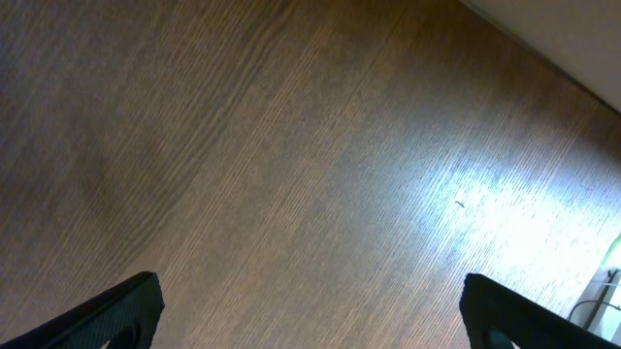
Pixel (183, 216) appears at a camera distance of 11 in.
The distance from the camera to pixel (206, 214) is 11 in.
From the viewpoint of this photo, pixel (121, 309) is 3 in away.
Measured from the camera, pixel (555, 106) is 12 in away.
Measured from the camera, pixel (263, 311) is 11 in away.
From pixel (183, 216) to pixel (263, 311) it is 4 in.
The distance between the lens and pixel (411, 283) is 12 in.
